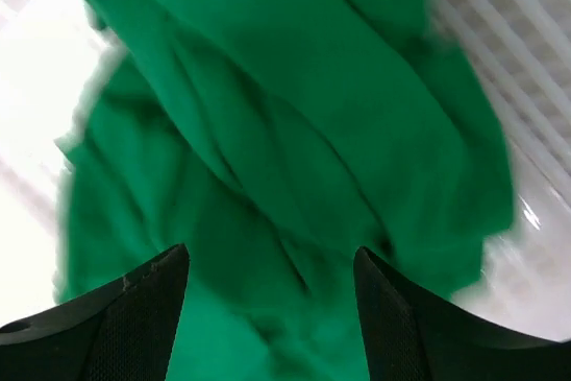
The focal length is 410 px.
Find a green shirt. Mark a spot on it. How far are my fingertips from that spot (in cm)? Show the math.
Where the fingertips would meet: pixel (269, 255), depth ≈ 14.9 cm
Green shirt: pixel (287, 143), depth ≈ 15.3 cm
Forward = object depth - fingertip depth = 15.3 - 14.9 = 0.4 cm
Right of the fingertips ≈ 0.6 cm
Down from the fingertips ≈ -4.1 cm
Total distance = sqrt(forward^2 + right^2 + down^2) = sqrt(0.4^2 + 0.6^2 + (-4.1)^2) = 4.2 cm
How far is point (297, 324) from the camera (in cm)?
15.9
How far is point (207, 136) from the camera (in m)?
0.152
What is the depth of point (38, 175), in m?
0.207
